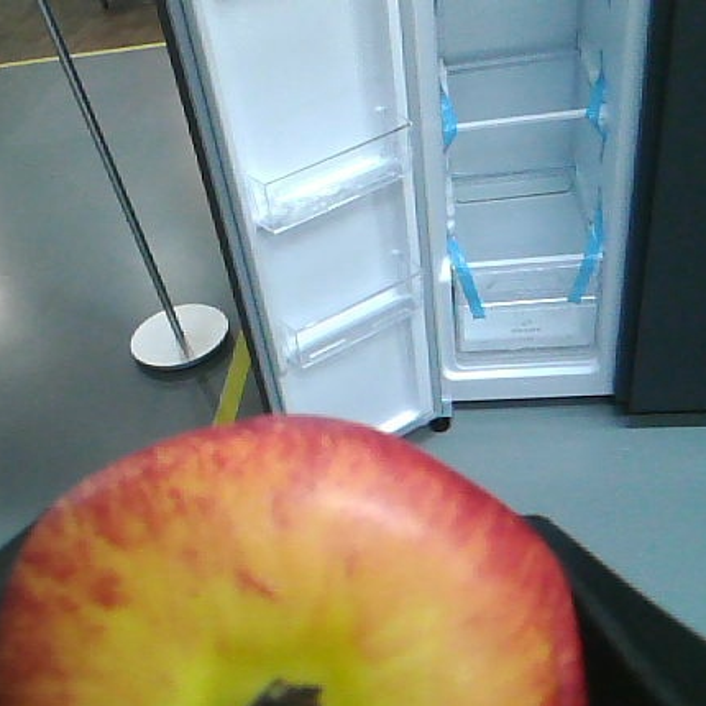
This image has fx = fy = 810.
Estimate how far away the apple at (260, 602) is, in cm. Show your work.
Physical size ≈ 6.2 cm
Opposite edges: (2, 602), (570, 602)
Size in the image = 570 - 2 = 568 px
Depth = focal length · physical size / size in the image = 810 · 6.2 / 568 = 8.8 cm
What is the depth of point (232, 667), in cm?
8.2
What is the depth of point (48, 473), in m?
1.904
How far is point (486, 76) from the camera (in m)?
1.756
